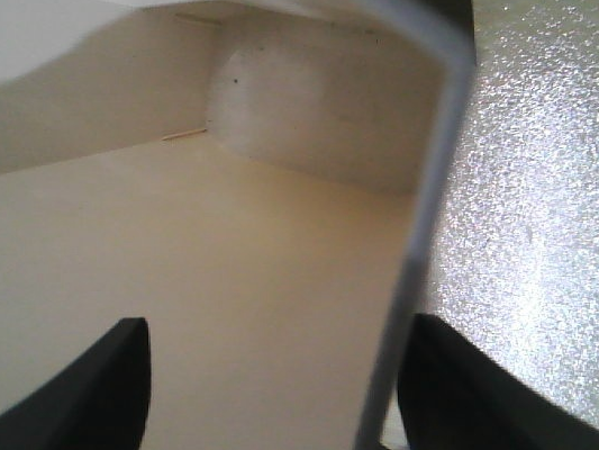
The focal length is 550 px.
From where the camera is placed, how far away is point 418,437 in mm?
109

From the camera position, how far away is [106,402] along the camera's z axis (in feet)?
0.287

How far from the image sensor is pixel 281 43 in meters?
0.553

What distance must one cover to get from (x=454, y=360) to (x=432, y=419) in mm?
14

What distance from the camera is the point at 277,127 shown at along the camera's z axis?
565 mm

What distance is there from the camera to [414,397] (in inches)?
4.38

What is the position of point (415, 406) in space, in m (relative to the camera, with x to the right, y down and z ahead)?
(0.022, 0.035, 0.111)

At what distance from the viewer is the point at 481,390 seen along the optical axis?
0.086 metres

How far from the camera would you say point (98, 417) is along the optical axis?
8.4 cm

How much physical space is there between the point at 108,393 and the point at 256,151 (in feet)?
1.618

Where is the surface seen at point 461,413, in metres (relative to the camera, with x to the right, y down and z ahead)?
(0.025, 0.029, 0.089)

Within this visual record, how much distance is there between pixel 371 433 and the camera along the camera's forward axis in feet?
0.500

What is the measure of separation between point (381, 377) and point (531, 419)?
4.11 inches

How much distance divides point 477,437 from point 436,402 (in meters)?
0.017

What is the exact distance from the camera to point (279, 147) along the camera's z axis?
0.565 metres

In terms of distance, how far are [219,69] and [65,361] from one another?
17.05 inches

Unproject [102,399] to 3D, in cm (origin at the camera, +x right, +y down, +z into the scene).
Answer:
(-3.0, 2.7, 8.6)
